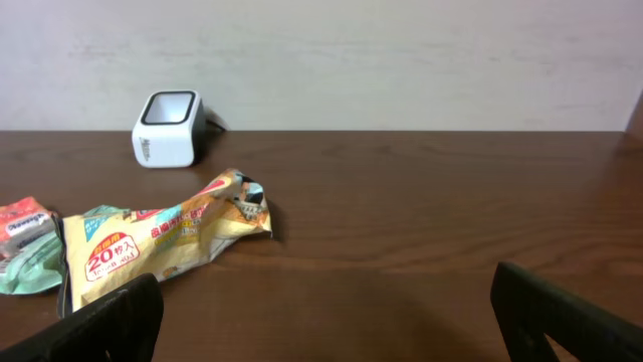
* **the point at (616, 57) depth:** 536 mm
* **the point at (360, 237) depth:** 356 mm
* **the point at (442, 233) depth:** 358 mm
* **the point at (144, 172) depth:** 482 mm
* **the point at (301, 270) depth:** 317 mm
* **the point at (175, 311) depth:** 281 mm
